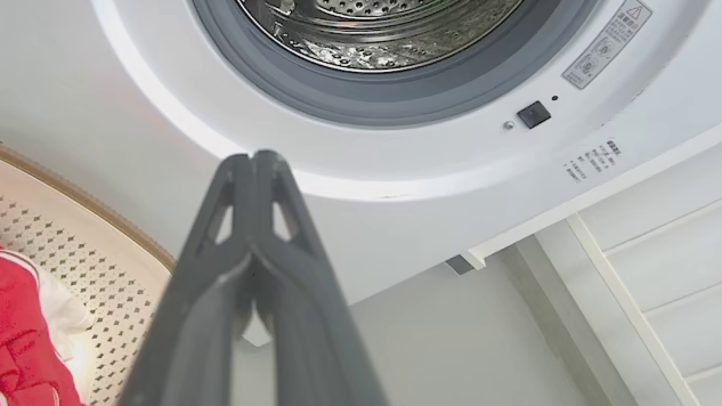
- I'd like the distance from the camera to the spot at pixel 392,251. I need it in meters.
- Somewhere near 0.63 m.
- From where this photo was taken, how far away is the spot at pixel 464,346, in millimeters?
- Estimated at 1335 mm.
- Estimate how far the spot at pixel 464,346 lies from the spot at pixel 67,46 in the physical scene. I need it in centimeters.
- approx 111 cm
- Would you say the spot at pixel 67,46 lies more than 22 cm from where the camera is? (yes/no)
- yes
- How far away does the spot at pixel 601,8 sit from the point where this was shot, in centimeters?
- 46 cm from the camera.
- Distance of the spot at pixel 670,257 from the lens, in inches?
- Looks like 68 in.
